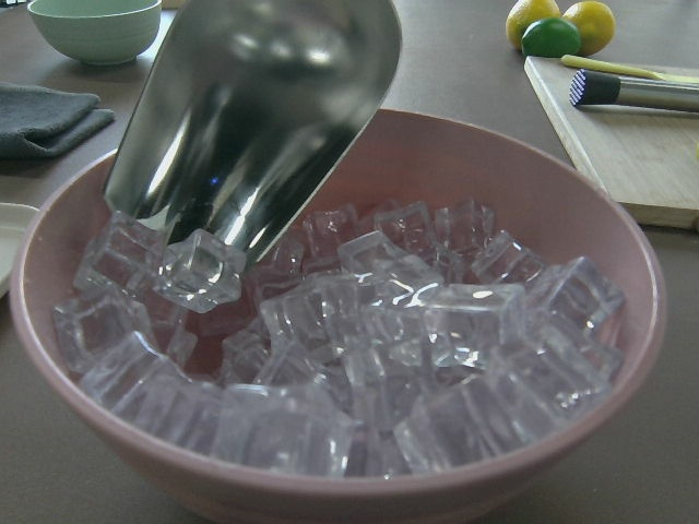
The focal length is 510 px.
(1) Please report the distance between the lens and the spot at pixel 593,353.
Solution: Depth: 14.7 centimetres.
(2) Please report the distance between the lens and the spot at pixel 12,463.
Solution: Depth: 20.0 centimetres.
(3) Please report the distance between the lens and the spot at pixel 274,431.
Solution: Depth: 13.2 centimetres.
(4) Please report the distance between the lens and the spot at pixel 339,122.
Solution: Depth: 20.6 centimetres.
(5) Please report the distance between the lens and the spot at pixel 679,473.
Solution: Depth: 20.9 centimetres.
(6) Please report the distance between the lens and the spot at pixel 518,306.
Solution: Depth: 17.1 centimetres.
